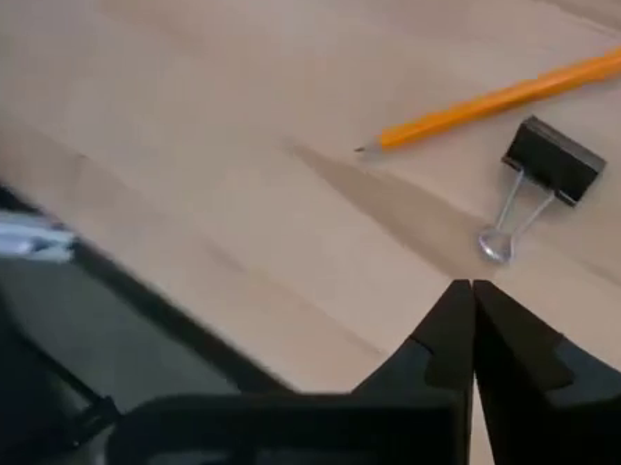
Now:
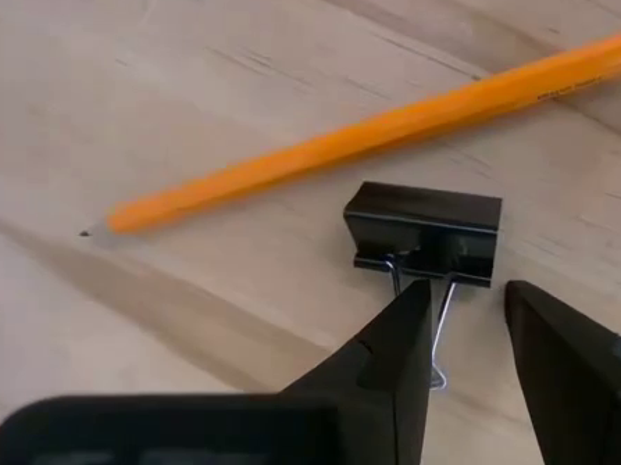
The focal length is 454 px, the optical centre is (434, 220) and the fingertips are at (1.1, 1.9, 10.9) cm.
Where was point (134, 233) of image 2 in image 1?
[393, 147]
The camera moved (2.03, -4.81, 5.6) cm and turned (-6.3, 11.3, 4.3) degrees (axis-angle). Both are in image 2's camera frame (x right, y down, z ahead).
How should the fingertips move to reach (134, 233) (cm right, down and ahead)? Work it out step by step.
Same point in image 1: (393, 147)
Lens distortion: small
With the camera's turn undone = (393, 147) rotated by (6.3, -11.3, -4.3) degrees = (290, 98)
Shift in x = 290 - 134 = 156 px
Pixels from centre = 290 - 434 = -144 px
Depth = (focal length * move right - pixels from centre * move ahead) / shift = (454 * 2.03 - (-144) * 5.6) / 156 = (921.62 - (-806.4)) / 156 = 1728.02 / 156 = 11.1 cm
Right of the camera = (x - centre x) * depth / focal length = (134 - 434) * 11.1 / 454 = -7.3 cm
Down from the camera = (y - centre y) * depth / focal length = (233 - 220) * 11.1 / 454 = 0.3 cm
Offset = (right, down, depth) - fingertips = (-7.3, 0.3, 11.1) - (1.1, 1.9, 10.9) = (-8.4, -1.6, 0.2) cm
Between the fingers? no
